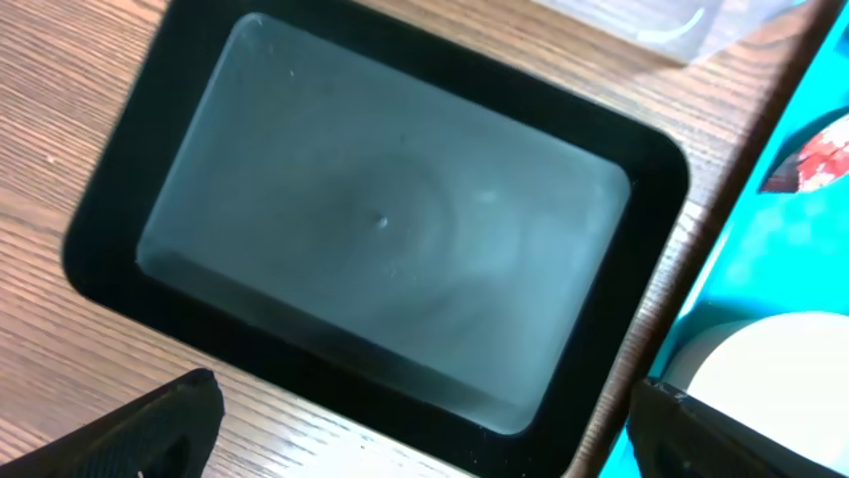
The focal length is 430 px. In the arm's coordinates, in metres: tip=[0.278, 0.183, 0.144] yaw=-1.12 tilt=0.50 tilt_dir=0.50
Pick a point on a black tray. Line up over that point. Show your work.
Black tray: at (386, 226)
Spot straight below the gripper: (431, 309)
Offset right in the picture ≈ -0.027 m
Offset up in the picture ≈ 0.048 m
Picture right, in the arm's axes = (cos(yaw), sin(yaw)) = (cos(-1.12), sin(-1.12)) = (0.436, -0.900)
Picture up, in the arm's axes = (-sin(yaw), cos(yaw)) = (0.900, 0.436)
Move = offset right · picture right + offset up · picture up = -0.027 · (0.436, -0.900) + 0.048 · (0.900, 0.436) = (0.031, 0.045) m
Target = tip + move = (0.278, 0.183) + (0.031, 0.045) = (0.309, 0.228) m
Length of the move = √(0.031² + 0.045²) = 0.055 m
Lined up already (within 0.02 m)? 0.055 ≥ 0.02, so no
